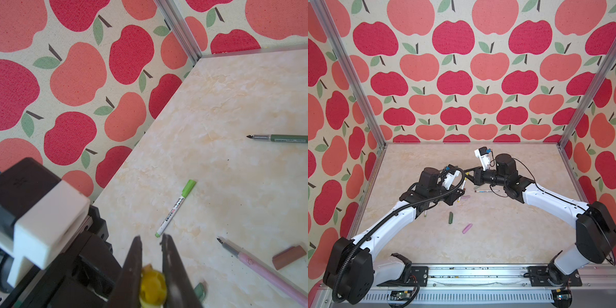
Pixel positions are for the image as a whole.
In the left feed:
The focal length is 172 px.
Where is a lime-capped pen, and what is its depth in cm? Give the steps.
Position in the image: (176, 208)
Opposite edges: (157, 237), (193, 180)
Size in the image = √((193 − 157)² + (237 − 180)²) = 67 px
Physical size ≈ 13.9 cm
Depth = focal length × physical size ÷ size in the image = 172 × 13.9 ÷ 67 = 35.7 cm
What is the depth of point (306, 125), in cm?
29.8
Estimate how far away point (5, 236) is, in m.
0.10
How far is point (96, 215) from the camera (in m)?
0.18
